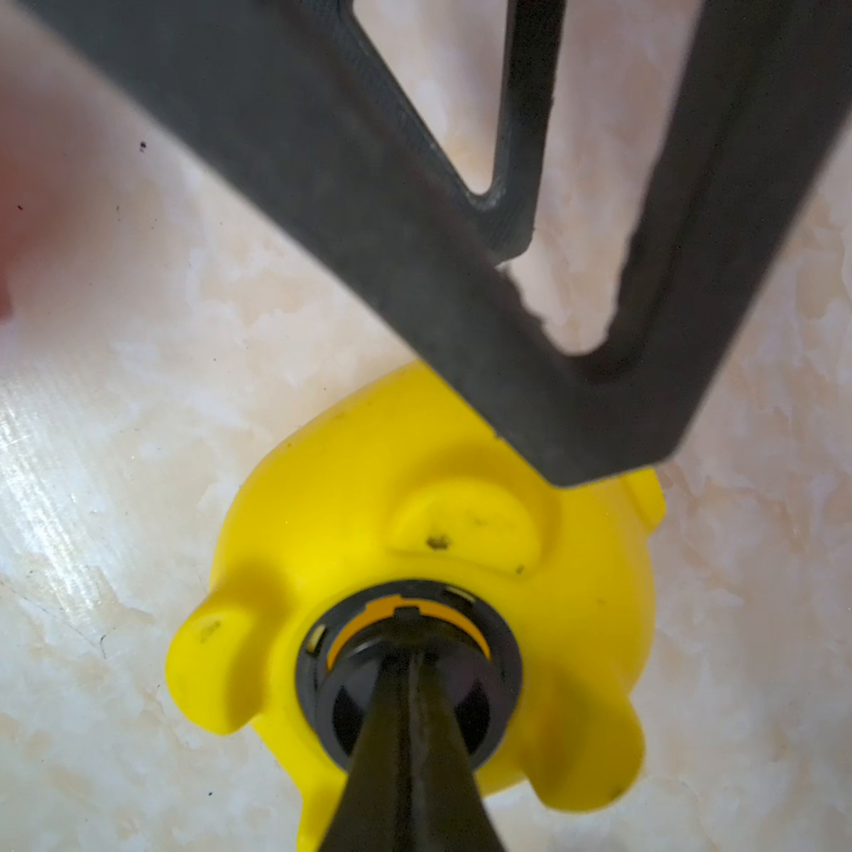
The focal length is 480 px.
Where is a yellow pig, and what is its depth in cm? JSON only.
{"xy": [334, 517], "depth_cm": 9.3}
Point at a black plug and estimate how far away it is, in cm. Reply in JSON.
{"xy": [482, 702], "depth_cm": 9.4}
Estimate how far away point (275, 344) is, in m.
0.177
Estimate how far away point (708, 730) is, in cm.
22.8
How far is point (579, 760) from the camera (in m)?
0.098
